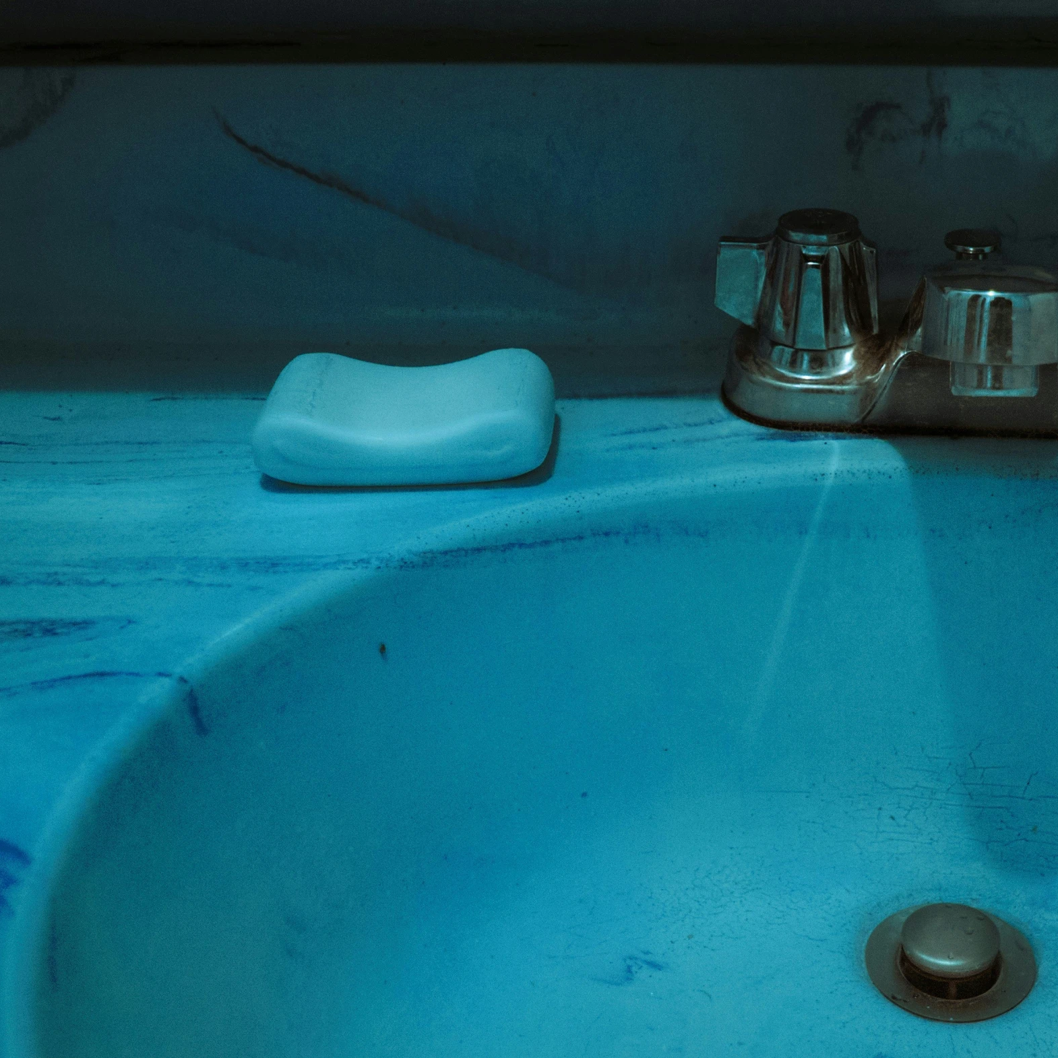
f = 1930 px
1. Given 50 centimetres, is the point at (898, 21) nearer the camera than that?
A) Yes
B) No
B)
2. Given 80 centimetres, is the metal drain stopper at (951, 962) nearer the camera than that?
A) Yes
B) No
A)
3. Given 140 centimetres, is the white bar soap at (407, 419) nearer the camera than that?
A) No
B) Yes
B)
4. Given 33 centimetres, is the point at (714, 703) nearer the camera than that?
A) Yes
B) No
B)
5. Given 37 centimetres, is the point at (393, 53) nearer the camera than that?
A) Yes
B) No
B)
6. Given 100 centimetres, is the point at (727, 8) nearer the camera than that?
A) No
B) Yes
B)
